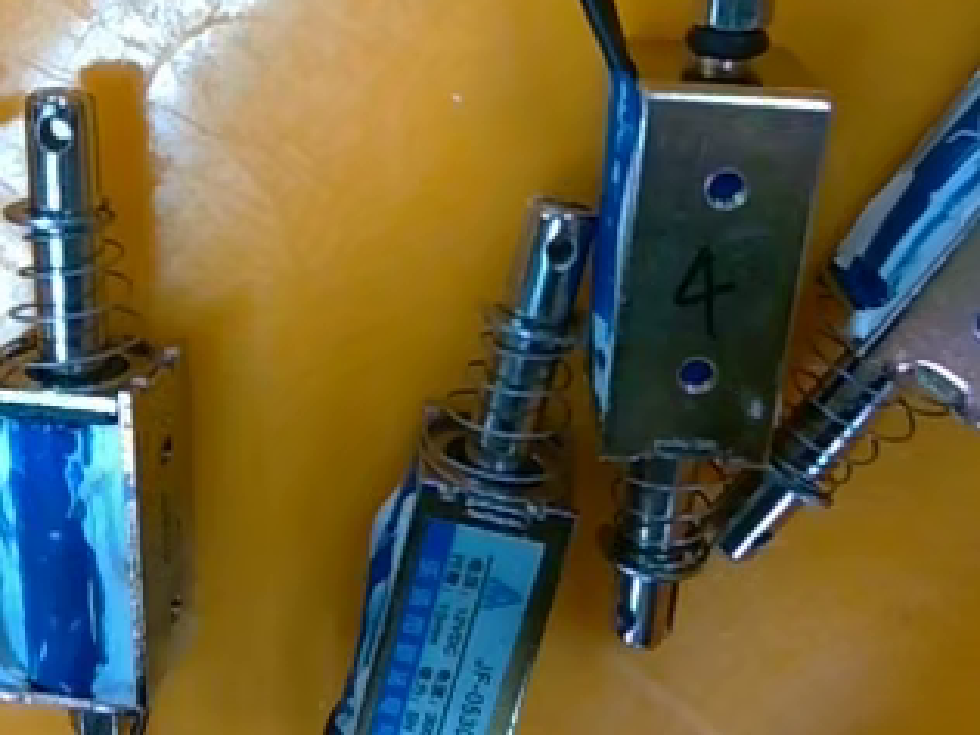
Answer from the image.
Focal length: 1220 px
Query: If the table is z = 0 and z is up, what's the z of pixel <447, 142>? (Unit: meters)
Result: 0.000 metres
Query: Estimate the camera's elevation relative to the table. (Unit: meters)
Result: 0.100 metres
